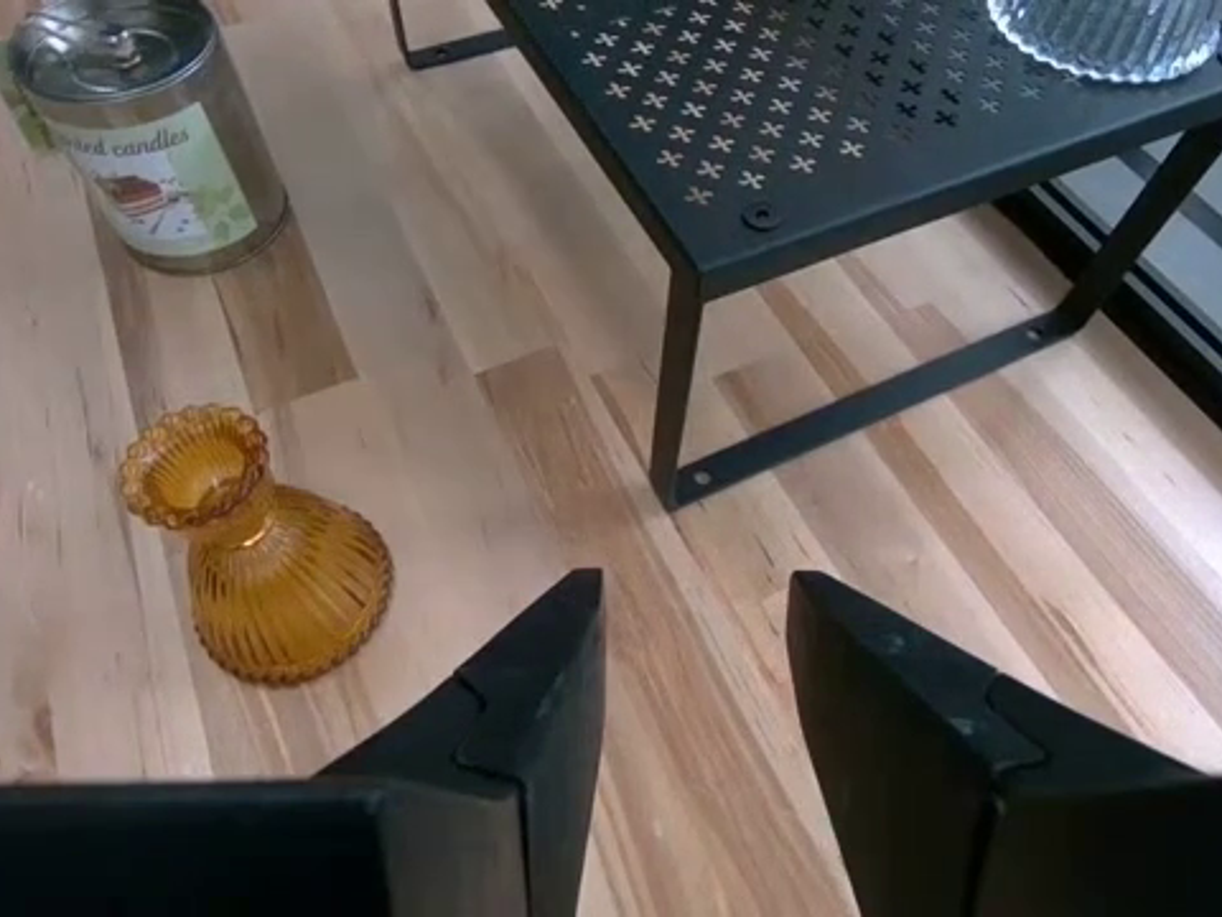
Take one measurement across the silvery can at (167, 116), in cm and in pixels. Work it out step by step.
Real span ≈ 7.1 cm
Edges: (82, 171), (235, 74)
Apparent span = √((235 − 82)² + (171 − 74)²) = 181 px
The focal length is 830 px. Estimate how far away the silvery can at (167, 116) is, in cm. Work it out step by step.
Depth = focal length × real span ÷ apparent span = 830 × 7.1 ÷ 181 = 32.6 cm
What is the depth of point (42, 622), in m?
0.283
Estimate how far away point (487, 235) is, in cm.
38.6
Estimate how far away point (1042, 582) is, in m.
0.304
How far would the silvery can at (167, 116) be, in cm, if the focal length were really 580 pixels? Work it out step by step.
Depth = focal length × real span ÷ apparent span = 580 × 7.1 ÷ 181 = 22.8 cm
